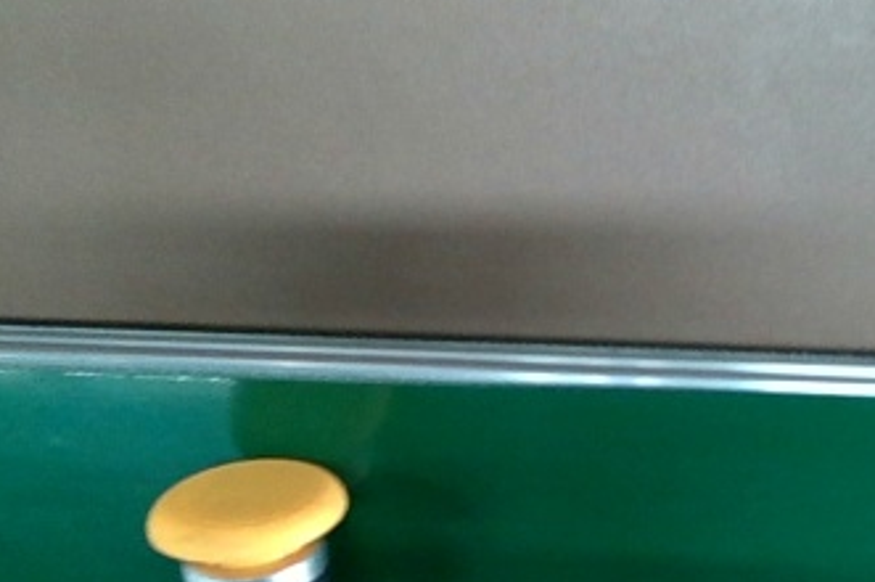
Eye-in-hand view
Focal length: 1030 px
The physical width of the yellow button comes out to 1.5 in.
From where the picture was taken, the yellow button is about 8.1 in away.
